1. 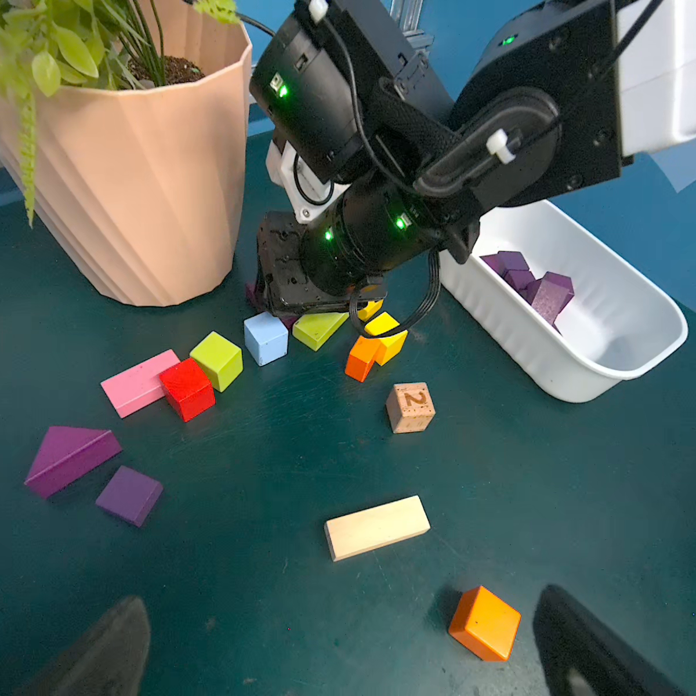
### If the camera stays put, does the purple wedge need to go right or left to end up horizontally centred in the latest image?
Right

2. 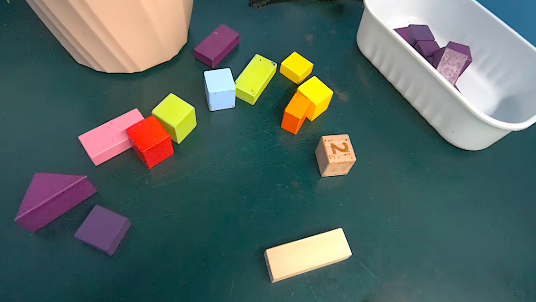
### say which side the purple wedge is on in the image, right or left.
Left

